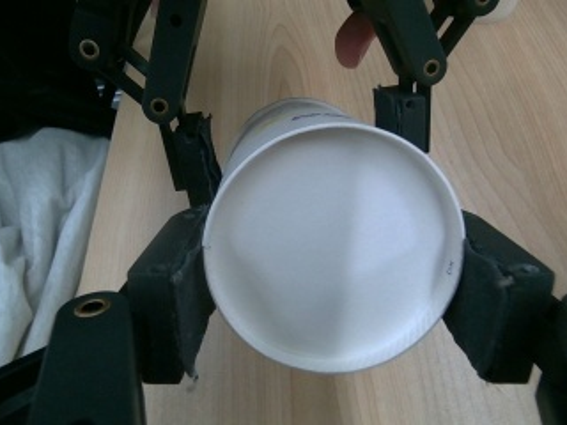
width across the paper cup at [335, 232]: 53 mm
